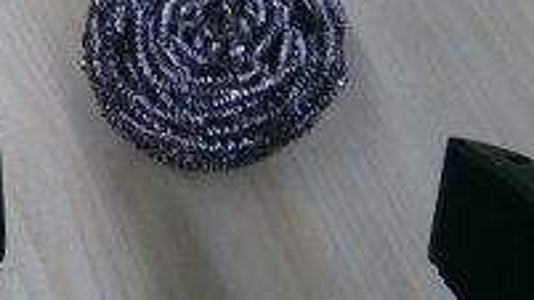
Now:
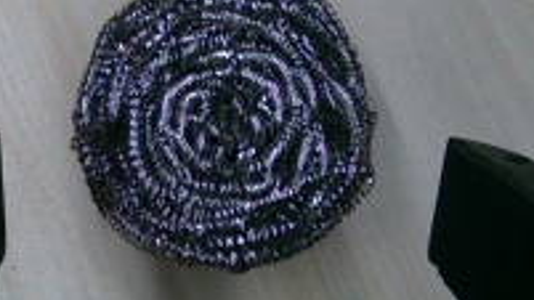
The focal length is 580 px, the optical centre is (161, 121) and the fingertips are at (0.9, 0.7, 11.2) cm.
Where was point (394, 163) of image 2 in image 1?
[368, 83]
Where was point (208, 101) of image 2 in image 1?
[201, 8]
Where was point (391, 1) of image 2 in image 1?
out of view
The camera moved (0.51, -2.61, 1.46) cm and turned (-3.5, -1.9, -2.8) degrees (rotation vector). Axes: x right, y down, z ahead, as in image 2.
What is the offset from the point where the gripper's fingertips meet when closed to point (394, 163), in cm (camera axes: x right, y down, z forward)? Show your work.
Match in image 1: (368, 83)
Lens distortion: small
Corrected for the turn = (368, 83) rotated by (3.5, 1.9, 2.8) degrees = (394, 57)
Shift in y = 57 - 163 = -106 px
Pixels from centre = 57 - 121 = -64 px
Depth = (focal length * move down - pixels from centre * move ahead) / shift = (580 * (-2.61) - (-64) * 1.46) / (-106) = (-1513.8 - (-93.44)) / (-106) = -1420.36 / (-106) = 13.4 cm
Right of the camera = (x - centre x) * depth / focal length = (394 - 161) * 13.4 / 580 = 5.4 cm
Down from the camera = (y - centre y) * depth / focal length = (163 - 121) * 13.4 / 580 = 1.0 cm
From the fingertips = (right, down, depth) - fingertips = (5.4, 1.0, 13.4) - (0.9, 0.7, 11.2) = (4.5, 0.3, 2.2) cm
Between the fingers? no
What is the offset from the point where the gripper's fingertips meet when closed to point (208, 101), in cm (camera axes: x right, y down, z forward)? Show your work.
Match in image 1: (201, 8)
Lens distortion: small
Corrected for the turn = (201, 8) rotated by (3.5, 1.9, 2.8) degrees = (228, -27)
Shift in y = -27 - 101 = -128 px
Pixels from centre = -27 - 121 = -148 px
Depth = (focal length * move down - pixels from centre * move ahead) / shift = (580 * (-2.61) - (-148) * 1.46) / (-128) = (-1513.8 - (-216.08)) / (-128) = -1297.72 / (-128) = 10.1 cm
Right of the camera = (x - centre x) * depth / focal length = (208 - 161) * 10.1 / 580 = 0.8 cm
Down from the camera = (y - centre y) * depth / focal length = (101 - 121) * 10.1 / 580 = -0.3 cm
From the fingertips = (right, down, depth) - fingertips = (0.8, -0.3, 10.1) - (0.9, 0.7, 11.2) = (-0.1, -1.0, -1.1) cm
Between the fingers? maybe
